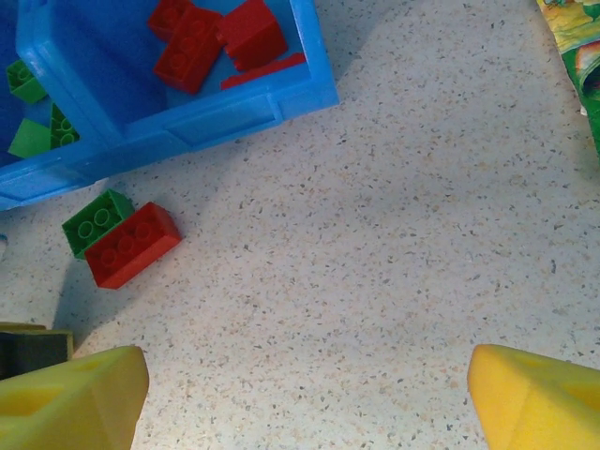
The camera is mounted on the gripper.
Q1. How far away is the red lego located at x=141, y=239 from the hand's fingertips?
A1. 20.4 centimeters

Q2. Given the gripper's current pointing direction, how far ahead of the fingertips is the green brick located at x=32, y=138?
A2. 23.1 centimeters

Q3. How far to go forward till I'm level with the green lego located at x=111, y=206?
A3. 19.0 centimeters

Q4. how much left or right till im lined up with the green brick located at x=32, y=138
A4. 22.3 centimeters left

Q5. Side offset from my fingertips to the green lego located at x=111, y=206?
A5. 14.9 centimeters left

Q6. Up or down, and how much, to bring the fingers in line with the green brick located at x=32, y=138 in the wrist camera picture?
A6. 0.7 centimeters up

